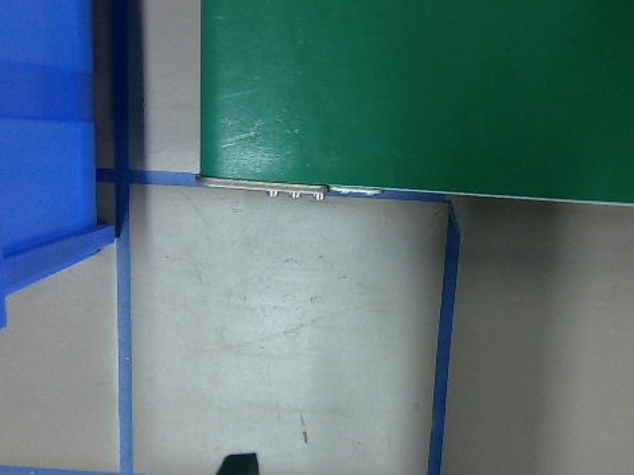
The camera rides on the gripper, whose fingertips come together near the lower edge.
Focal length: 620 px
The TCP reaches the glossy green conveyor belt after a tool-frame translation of 2.6 centimeters to the left, 14.2 centimeters up and 22.6 centimeters forward.
